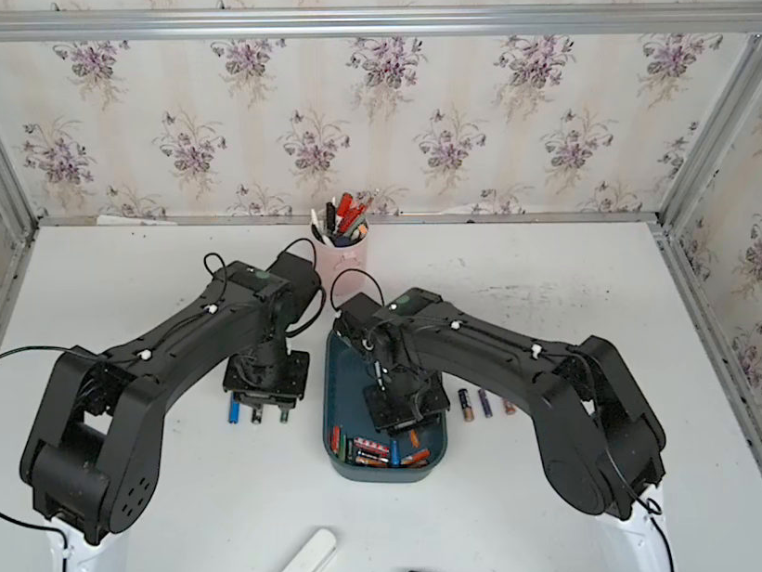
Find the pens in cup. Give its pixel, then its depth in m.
(343, 224), 1.086 m
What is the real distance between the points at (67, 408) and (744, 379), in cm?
103.1
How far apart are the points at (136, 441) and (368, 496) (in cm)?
48.6
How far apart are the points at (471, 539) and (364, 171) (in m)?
0.629
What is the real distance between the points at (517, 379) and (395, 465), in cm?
37.4
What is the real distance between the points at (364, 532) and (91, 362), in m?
0.488
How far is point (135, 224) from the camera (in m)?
1.248
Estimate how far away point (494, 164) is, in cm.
120.4
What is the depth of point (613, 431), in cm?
57.9
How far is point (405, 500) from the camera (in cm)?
91.2
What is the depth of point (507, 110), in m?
1.115
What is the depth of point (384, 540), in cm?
86.5
